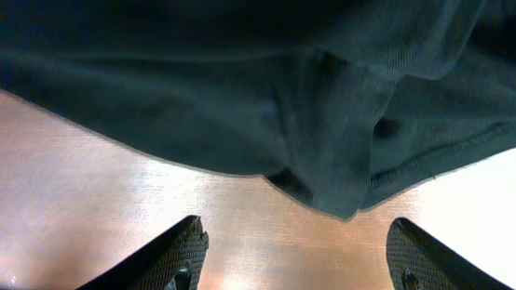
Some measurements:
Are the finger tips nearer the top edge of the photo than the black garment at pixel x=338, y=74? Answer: No.
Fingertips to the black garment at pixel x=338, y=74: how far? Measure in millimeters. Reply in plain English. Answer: From the end effector fingertips to the black garment at pixel x=338, y=74 it is 74 mm.
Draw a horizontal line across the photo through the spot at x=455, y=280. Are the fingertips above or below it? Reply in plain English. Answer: In the photo, the fingertips are above the spot at x=455, y=280.
